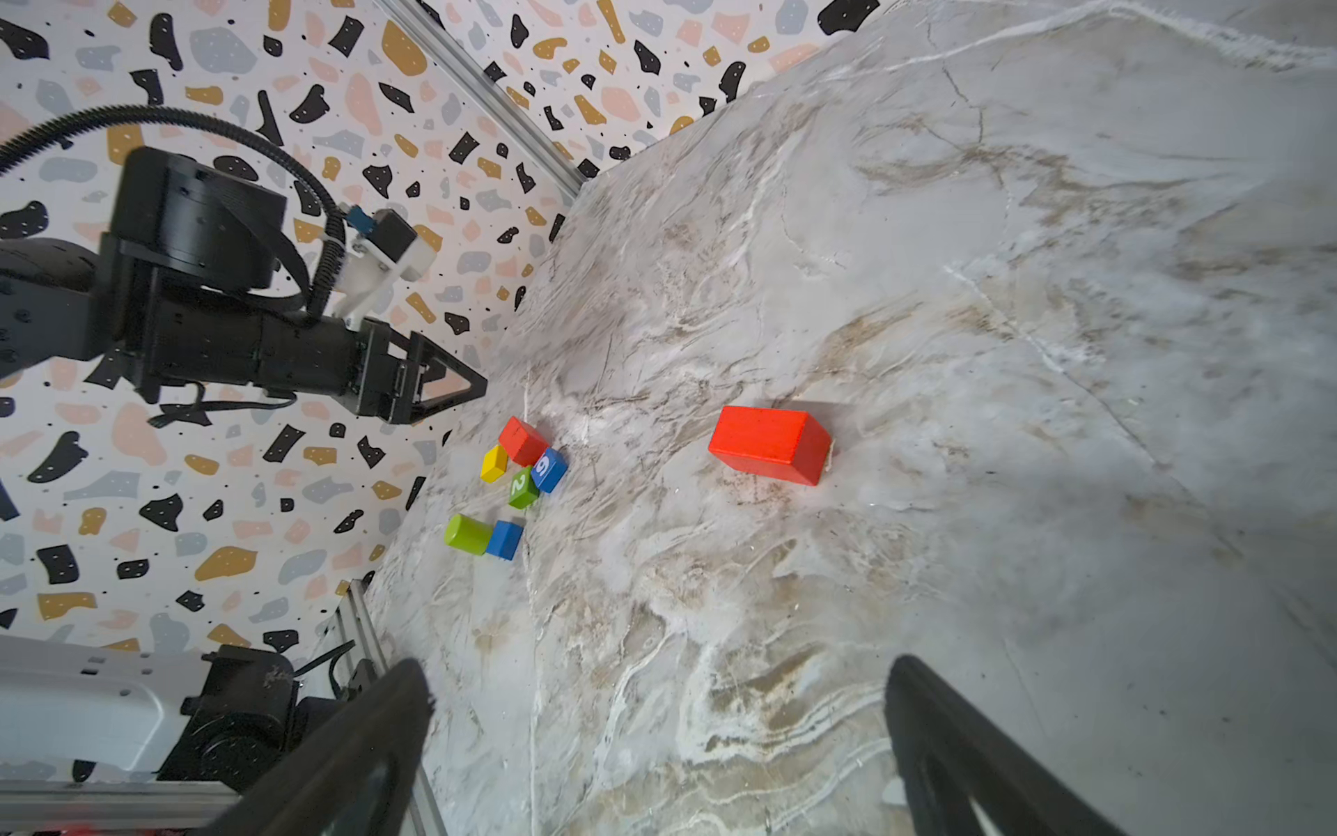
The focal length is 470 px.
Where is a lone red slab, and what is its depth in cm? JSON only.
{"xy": [768, 443], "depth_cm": 25.2}
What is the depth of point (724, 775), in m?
0.220
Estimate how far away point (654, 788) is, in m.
0.240
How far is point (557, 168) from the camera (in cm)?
84.0
